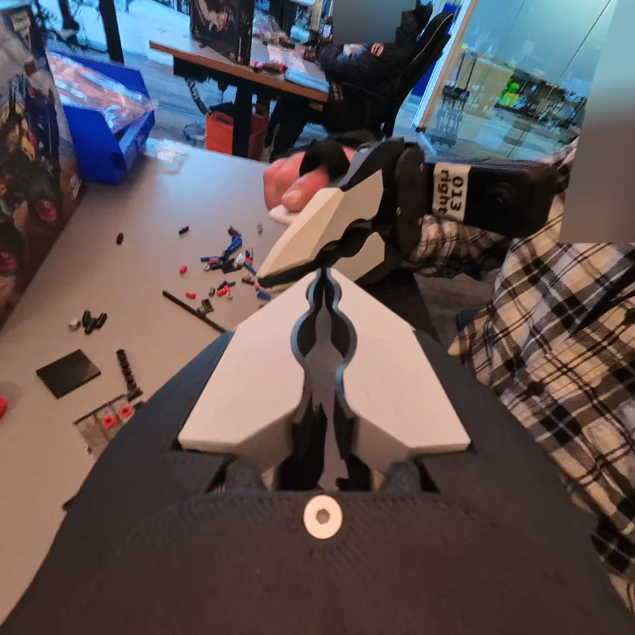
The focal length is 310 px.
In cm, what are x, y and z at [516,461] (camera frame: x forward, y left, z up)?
(6.1, -4.0, -2.8)

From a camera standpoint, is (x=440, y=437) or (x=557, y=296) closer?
(x=440, y=437)

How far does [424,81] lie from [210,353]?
541.5 cm

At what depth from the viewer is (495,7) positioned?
9.883 feet

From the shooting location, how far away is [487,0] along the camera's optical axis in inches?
118.76

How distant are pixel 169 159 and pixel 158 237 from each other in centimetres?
22.2

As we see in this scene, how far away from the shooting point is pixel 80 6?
9.795 feet

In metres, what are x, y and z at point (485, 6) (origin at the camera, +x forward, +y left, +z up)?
(3.046, -1.778, 3.297)

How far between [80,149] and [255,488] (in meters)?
0.513

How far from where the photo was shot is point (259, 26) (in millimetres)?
1869

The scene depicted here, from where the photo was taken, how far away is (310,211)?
0.159 m

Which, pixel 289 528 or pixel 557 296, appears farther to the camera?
pixel 557 296

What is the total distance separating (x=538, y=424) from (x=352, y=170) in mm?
254

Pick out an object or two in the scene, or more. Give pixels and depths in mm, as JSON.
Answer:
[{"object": "grey table", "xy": [150, 200], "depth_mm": 437}, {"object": "blue bin", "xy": [102, 127], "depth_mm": 377}, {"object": "long black axle", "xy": [193, 313], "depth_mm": 325}, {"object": "black tile", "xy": [68, 372], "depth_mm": 258}]

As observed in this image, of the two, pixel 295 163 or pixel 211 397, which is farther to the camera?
pixel 295 163

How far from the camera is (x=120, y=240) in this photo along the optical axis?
368mm

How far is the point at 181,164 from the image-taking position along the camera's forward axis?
20.62 inches

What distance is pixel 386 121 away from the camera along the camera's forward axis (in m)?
1.801
